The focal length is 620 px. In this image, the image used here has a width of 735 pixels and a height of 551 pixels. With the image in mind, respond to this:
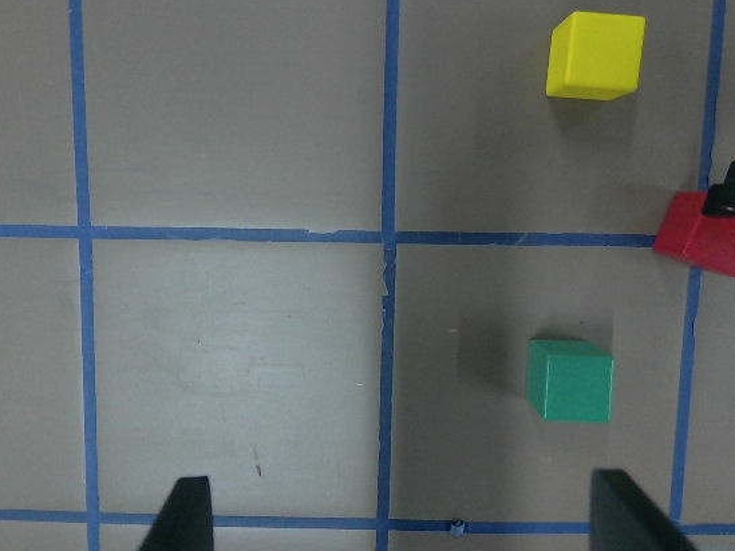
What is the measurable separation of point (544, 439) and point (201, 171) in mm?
351

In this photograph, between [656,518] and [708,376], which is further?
[708,376]

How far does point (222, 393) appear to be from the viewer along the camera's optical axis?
50.6 centimetres

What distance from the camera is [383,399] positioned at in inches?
20.02

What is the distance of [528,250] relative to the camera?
493 mm

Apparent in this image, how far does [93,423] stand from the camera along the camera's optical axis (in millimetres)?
508

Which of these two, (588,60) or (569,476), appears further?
(569,476)

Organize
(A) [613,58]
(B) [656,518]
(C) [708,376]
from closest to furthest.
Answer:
(B) [656,518]
(A) [613,58]
(C) [708,376]

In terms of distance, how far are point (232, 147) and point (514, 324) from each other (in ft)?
0.87

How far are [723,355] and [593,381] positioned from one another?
0.13 metres

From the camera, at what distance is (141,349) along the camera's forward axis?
50.0cm

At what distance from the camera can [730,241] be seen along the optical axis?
0.45m

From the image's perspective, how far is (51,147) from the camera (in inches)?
18.72

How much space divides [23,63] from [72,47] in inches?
1.61

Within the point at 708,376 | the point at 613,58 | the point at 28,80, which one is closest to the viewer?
the point at 613,58

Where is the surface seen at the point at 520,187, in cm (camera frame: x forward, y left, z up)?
(48.6, -11.9, 6.9)

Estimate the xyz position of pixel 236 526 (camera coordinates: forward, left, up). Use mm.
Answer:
(522, 110, -211)

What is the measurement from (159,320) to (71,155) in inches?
5.77

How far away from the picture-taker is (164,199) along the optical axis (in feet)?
1.58

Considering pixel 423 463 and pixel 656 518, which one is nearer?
pixel 656 518

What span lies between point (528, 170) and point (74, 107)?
1.169ft

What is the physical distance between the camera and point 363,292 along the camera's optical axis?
0.50m

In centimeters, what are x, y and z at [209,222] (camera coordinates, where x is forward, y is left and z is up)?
(48.6, 12.5, 4.2)
